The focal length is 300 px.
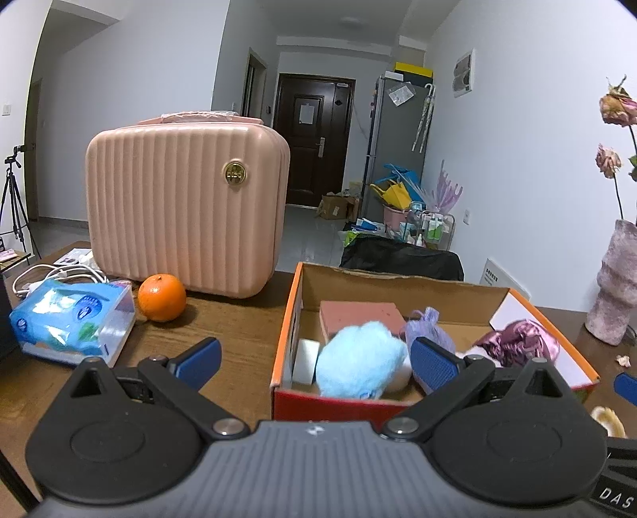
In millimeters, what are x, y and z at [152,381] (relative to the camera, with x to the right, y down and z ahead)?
(-49, 34, 75)

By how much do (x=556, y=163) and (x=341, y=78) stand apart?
3908 mm

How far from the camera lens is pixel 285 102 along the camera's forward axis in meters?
4.03

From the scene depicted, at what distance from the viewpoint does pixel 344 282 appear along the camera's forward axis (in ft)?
1.27

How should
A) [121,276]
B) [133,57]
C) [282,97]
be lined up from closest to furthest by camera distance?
[121,276] < [133,57] < [282,97]

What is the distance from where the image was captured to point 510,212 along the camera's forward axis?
1156mm

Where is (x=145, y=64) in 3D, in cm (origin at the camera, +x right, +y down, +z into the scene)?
(-162.7, -191.2, 197.6)

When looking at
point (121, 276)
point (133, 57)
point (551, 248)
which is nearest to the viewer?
point (121, 276)

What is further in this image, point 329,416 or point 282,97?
point 282,97

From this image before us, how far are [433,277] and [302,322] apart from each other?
86.9 centimetres

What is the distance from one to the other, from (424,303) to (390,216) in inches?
89.33

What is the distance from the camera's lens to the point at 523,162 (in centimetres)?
104.4

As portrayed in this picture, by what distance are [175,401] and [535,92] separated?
1517 mm

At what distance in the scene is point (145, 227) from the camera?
0.35 m

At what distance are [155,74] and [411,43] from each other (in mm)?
2800

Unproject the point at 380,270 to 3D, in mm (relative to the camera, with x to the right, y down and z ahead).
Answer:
(247, 14, 1158)

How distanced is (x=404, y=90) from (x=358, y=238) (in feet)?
6.89

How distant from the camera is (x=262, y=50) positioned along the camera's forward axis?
3006mm

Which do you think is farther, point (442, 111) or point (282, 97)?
point (282, 97)

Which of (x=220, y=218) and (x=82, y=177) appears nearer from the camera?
(x=220, y=218)

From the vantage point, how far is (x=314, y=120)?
4123mm

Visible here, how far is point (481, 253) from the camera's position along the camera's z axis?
1419mm

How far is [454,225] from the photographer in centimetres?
181.3
